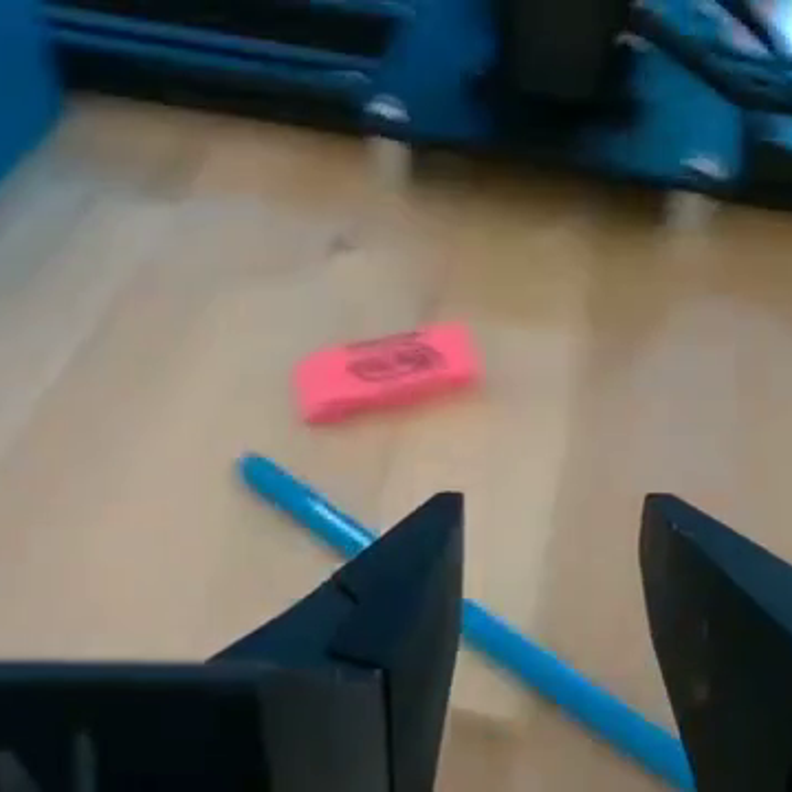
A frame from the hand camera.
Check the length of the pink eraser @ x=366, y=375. 5 centimetres
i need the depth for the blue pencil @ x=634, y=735 15 centimetres
